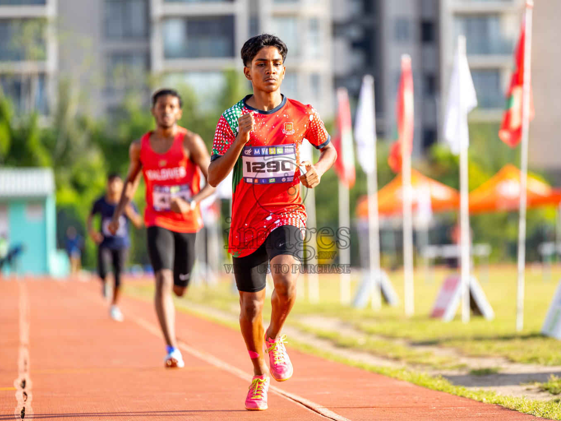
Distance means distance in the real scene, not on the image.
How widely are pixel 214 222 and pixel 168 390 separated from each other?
63.2ft

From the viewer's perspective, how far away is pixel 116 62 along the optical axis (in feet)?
177

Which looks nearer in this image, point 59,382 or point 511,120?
point 59,382

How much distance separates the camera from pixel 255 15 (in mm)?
52639

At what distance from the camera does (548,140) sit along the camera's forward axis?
4788 cm

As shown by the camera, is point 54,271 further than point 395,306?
Yes

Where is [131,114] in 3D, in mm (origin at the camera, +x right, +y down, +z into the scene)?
(-8000, -5161, 44879)

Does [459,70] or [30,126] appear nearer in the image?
[459,70]

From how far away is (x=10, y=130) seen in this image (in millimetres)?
40984

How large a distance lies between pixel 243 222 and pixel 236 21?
4813 centimetres

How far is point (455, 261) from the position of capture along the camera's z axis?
100 feet

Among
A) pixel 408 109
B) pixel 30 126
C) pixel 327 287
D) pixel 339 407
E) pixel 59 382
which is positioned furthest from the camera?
pixel 30 126

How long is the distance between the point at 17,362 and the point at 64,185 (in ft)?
118

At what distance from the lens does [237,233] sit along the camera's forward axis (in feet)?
16.9

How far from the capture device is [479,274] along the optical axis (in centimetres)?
2937

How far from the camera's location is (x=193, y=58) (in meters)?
52.3

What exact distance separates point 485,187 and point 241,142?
63.2 feet

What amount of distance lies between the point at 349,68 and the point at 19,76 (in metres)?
21.0

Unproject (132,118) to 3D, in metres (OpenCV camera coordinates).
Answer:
(-7.92, -4.90, 44.53)

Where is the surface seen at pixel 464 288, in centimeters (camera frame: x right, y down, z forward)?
(276, 117, 1250)

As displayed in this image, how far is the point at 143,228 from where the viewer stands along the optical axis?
33.0 m

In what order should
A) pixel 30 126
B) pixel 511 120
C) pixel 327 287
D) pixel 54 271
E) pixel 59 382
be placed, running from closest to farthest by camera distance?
pixel 59 382 → pixel 511 120 → pixel 327 287 → pixel 54 271 → pixel 30 126

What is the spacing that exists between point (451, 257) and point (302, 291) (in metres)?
10.8
